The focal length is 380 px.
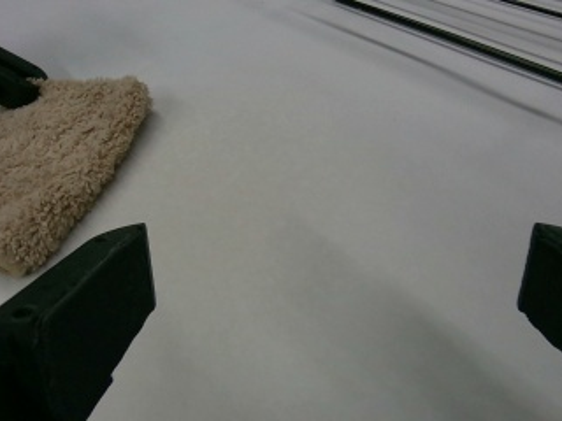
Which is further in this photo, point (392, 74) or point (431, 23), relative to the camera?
point (431, 23)

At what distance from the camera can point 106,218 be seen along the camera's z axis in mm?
202

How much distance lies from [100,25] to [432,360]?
36.5cm

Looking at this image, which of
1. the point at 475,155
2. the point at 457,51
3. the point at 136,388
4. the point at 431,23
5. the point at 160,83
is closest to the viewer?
the point at 136,388

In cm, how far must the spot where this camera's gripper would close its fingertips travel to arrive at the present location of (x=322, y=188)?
7.3

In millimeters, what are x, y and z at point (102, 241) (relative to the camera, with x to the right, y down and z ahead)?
(-40, 7, 87)

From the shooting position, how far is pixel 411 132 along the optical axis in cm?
19.0

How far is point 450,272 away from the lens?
144 mm

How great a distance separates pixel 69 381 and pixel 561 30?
27.5 cm

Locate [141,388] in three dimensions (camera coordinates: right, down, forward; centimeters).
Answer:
(-5.3, 6.8, 14.7)

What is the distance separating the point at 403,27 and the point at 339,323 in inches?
7.79

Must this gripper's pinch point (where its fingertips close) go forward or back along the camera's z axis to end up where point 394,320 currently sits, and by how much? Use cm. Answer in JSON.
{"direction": "forward", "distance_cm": 2.8}

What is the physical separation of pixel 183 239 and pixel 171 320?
39 millimetres

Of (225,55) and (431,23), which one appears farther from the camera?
(225,55)

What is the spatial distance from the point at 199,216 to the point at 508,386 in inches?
5.65

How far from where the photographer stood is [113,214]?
7.98 inches

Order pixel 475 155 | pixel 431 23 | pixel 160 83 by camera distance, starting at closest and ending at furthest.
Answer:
pixel 475 155 < pixel 431 23 < pixel 160 83

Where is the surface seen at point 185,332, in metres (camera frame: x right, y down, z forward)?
(-0.038, 0.049, 0.156)

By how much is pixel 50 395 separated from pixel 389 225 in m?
0.13

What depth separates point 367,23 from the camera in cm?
25.3

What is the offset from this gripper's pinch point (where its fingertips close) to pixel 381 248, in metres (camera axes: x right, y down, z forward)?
(0.028, 0.009, 0.045)

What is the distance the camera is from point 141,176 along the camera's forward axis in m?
0.21

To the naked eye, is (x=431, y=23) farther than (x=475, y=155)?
Yes

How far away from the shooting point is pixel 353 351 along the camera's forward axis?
0.14m

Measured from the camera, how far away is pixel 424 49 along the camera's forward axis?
225 millimetres

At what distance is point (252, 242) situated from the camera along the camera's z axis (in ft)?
0.57

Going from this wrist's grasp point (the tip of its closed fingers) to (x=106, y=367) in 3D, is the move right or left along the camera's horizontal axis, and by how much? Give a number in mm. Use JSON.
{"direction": "left", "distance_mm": 48}
